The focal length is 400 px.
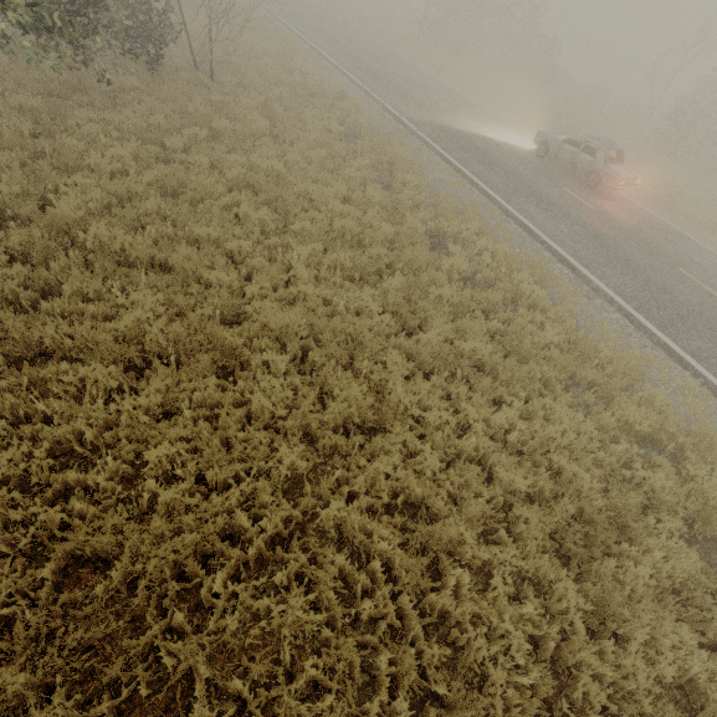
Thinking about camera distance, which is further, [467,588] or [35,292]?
[35,292]

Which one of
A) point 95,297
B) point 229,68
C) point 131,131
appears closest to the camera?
point 95,297

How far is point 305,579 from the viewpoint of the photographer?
402 centimetres

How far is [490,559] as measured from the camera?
4.70 metres

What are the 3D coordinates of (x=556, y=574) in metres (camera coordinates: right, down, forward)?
(2.39, 2.61, 4.75)

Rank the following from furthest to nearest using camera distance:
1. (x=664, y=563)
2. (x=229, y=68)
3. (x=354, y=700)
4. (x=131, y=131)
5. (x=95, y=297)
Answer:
1. (x=229, y=68)
2. (x=131, y=131)
3. (x=95, y=297)
4. (x=664, y=563)
5. (x=354, y=700)

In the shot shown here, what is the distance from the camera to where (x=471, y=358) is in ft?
23.7

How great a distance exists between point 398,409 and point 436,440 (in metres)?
0.70

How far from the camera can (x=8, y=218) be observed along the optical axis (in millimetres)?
6733

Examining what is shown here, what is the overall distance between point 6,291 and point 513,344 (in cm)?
789

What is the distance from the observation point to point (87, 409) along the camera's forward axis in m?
4.84

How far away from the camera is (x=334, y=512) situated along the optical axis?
454 centimetres

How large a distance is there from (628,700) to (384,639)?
255cm

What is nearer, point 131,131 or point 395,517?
point 395,517

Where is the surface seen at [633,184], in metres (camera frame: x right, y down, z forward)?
(10.26, -6.49, 14.46)

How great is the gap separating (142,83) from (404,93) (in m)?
11.8

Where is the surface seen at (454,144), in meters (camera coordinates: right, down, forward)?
(3.72, -8.26, 15.20)

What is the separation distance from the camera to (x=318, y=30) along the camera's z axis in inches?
1035

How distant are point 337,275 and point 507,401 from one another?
12.7 feet

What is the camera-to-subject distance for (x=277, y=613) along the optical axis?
12.4ft

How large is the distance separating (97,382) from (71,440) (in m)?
1.00

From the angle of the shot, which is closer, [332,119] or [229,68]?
[332,119]
